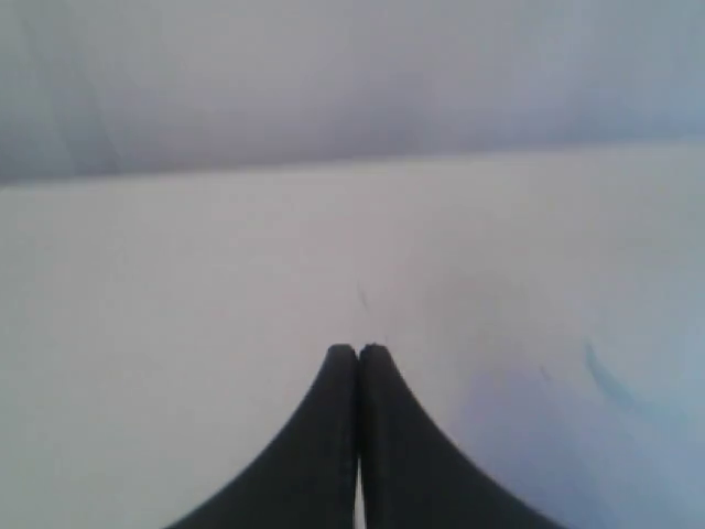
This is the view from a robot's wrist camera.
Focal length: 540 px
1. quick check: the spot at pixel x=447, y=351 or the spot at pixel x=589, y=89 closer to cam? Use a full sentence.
Measured from the camera, the closer of the spot at pixel x=447, y=351 and the spot at pixel x=589, y=89 is the spot at pixel x=447, y=351.
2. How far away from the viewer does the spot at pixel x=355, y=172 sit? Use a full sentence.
From the look of it, the spot at pixel x=355, y=172 is 65.0 cm from the camera.
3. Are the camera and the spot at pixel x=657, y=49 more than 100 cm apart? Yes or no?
No
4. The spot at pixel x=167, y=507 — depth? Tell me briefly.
The depth of the spot at pixel x=167, y=507 is 34.5 cm.
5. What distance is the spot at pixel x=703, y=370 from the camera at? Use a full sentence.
The camera sees the spot at pixel x=703, y=370 at a depth of 42.6 cm.
